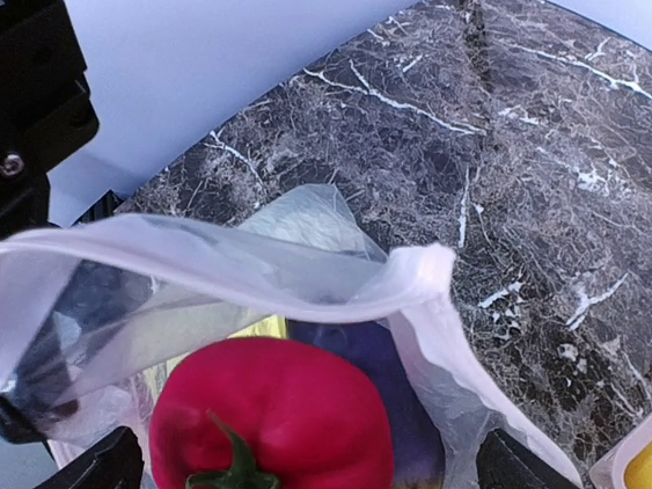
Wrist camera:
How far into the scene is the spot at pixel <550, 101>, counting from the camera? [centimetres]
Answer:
35.9
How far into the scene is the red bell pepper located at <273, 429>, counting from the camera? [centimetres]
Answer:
9.7
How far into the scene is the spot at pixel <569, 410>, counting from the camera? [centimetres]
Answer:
22.5
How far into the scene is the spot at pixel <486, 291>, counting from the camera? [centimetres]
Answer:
29.2
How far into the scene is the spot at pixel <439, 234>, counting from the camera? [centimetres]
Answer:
33.0
